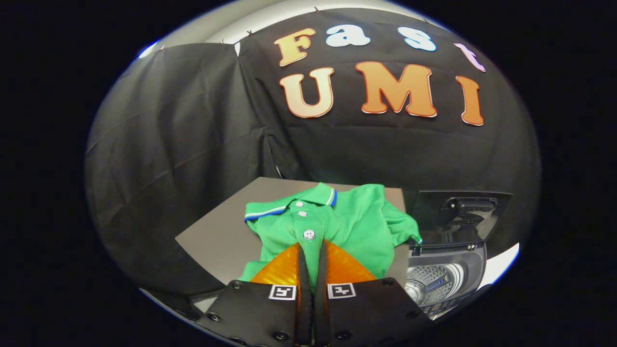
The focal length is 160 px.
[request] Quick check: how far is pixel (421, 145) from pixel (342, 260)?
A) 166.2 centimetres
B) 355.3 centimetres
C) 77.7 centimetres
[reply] C)
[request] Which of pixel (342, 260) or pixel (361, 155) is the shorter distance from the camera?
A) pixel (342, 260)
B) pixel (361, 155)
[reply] A)
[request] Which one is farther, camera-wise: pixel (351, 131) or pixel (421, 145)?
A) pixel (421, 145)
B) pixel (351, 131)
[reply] B)
